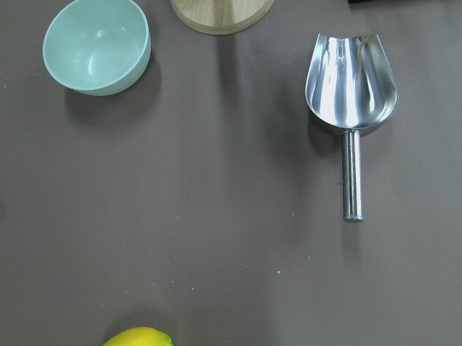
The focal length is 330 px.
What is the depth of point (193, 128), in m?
0.42
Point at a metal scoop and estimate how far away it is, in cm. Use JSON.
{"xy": [351, 95], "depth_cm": 37.7}
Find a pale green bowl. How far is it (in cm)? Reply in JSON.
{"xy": [97, 42], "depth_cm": 45.4}
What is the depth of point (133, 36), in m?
0.45
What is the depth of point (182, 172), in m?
0.41
